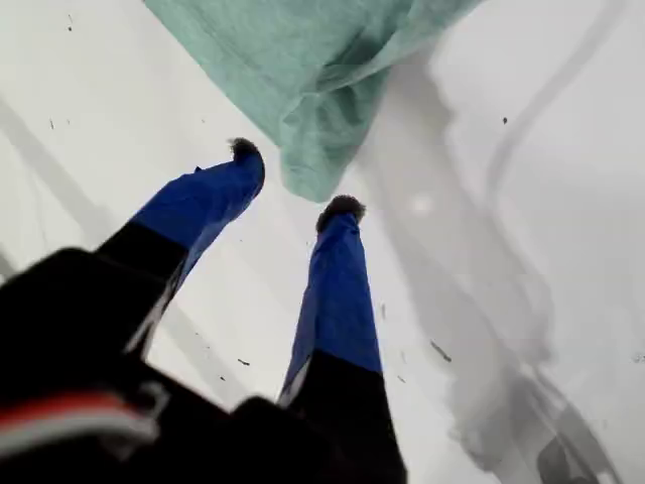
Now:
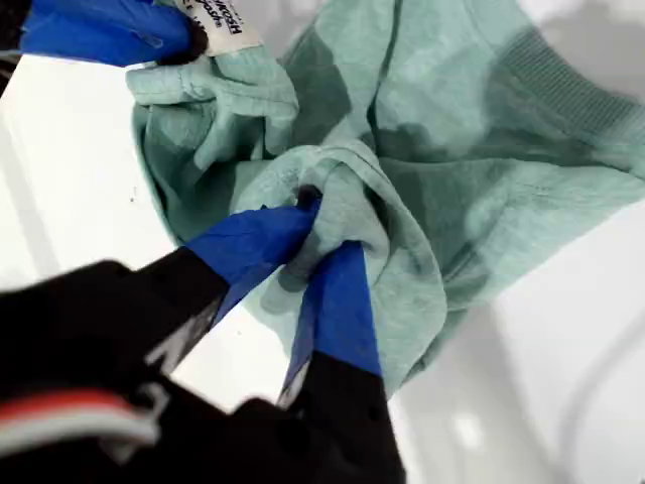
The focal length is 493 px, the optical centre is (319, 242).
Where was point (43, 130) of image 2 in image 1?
out of view
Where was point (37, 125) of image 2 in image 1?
out of view
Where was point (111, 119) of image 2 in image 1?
out of view
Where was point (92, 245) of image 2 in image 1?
[33, 72]
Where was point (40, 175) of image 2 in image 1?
out of view
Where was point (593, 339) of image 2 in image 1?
out of view
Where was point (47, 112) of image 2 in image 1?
out of view
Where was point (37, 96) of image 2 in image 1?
out of view
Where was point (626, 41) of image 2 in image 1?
out of view
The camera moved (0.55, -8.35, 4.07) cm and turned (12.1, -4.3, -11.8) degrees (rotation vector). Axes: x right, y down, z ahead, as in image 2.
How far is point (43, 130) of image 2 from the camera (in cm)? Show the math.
Match in image 1: out of view, so can't triangulate
Depth by eye ≈ 39.1 cm
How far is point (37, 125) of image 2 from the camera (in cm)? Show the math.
Match in image 1: out of view, so can't triangulate
Depth by eye ≈ 39.6 cm
